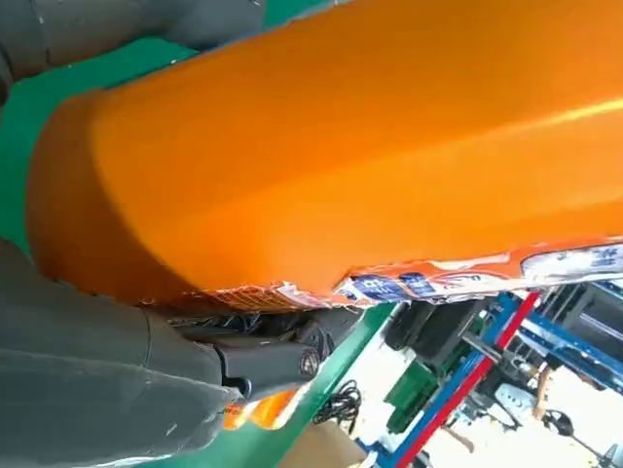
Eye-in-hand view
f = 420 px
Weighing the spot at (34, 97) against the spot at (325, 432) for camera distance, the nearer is the spot at (34, 97).
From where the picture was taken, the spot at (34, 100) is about 0.214m away.
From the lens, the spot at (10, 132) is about 0.211m away.
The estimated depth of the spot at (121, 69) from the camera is 0.241m.
